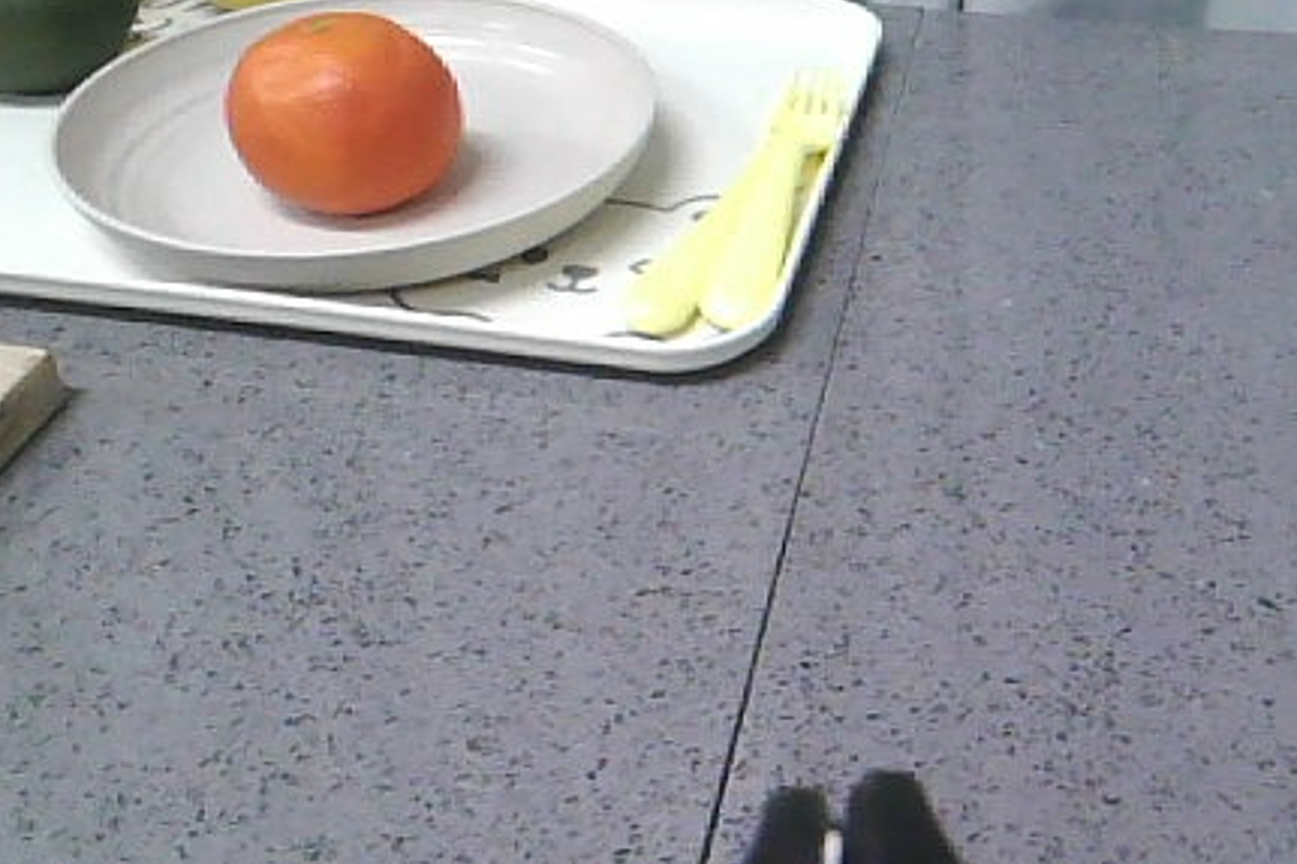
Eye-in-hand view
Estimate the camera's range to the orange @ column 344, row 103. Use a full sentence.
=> The distance between the lens and the orange @ column 344, row 103 is 46.0cm.
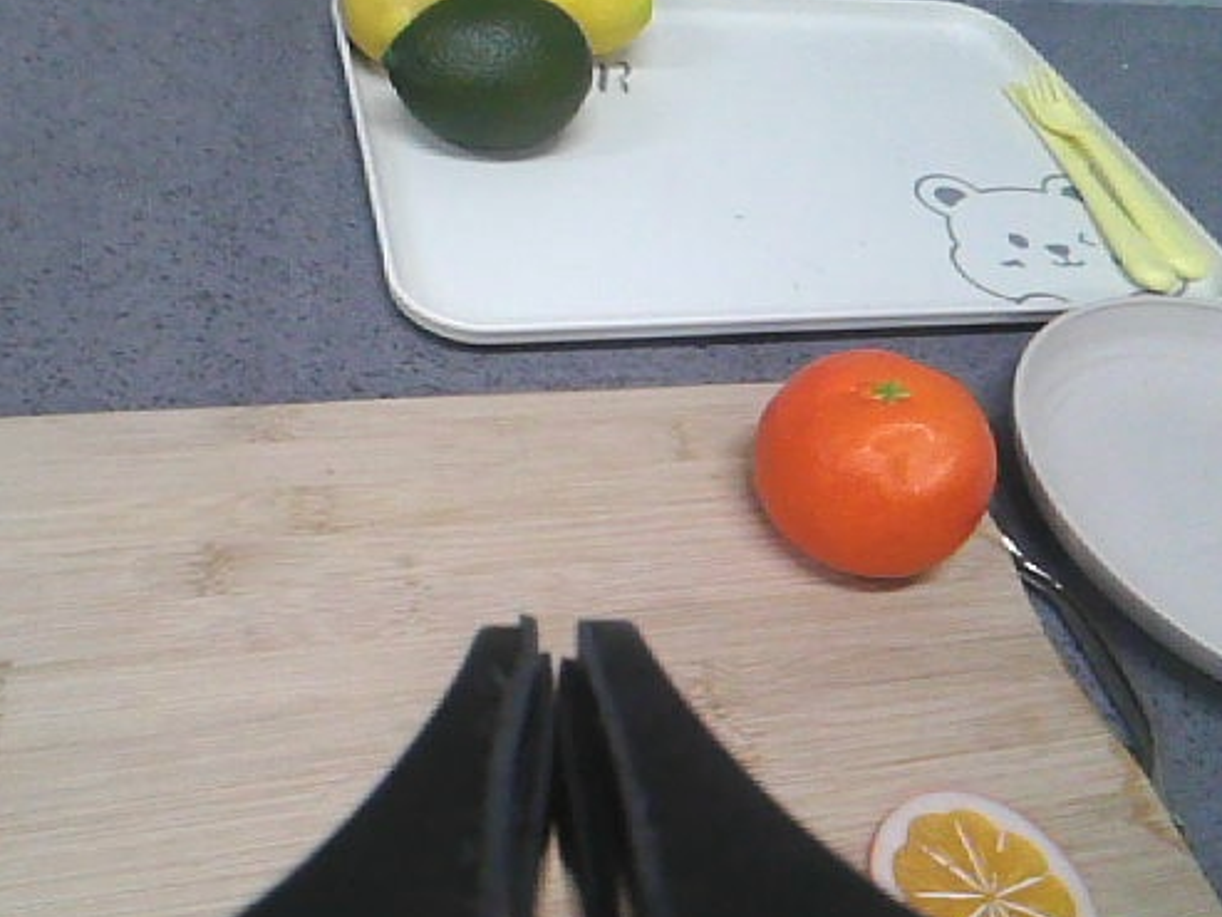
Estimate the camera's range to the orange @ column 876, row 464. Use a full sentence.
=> The distance between the lens and the orange @ column 876, row 464 is 34.8cm.
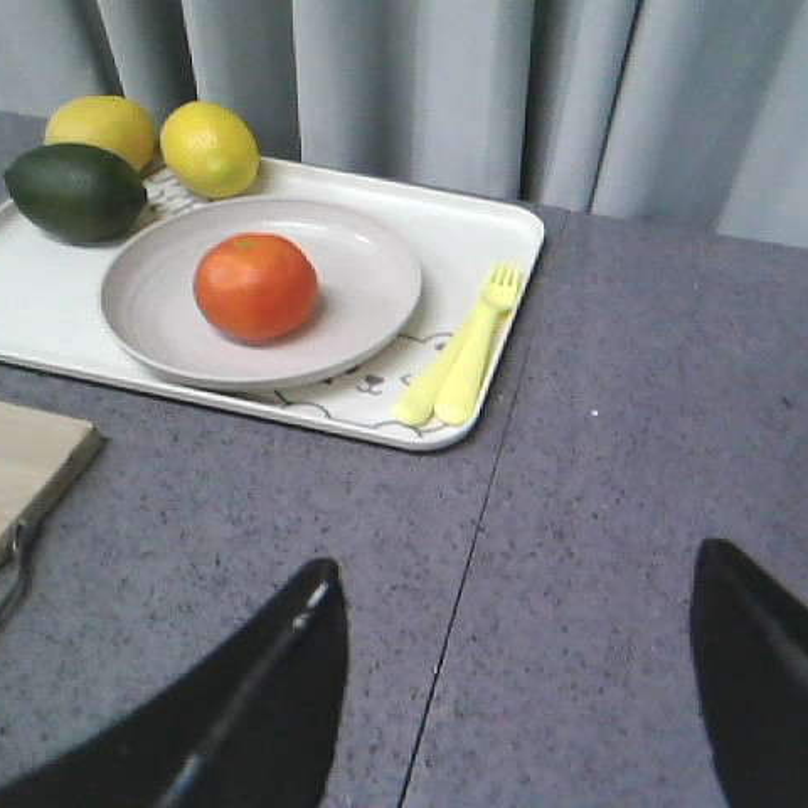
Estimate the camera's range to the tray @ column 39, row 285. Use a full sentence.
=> The distance between the lens and the tray @ column 39, row 285 is 55.1cm.
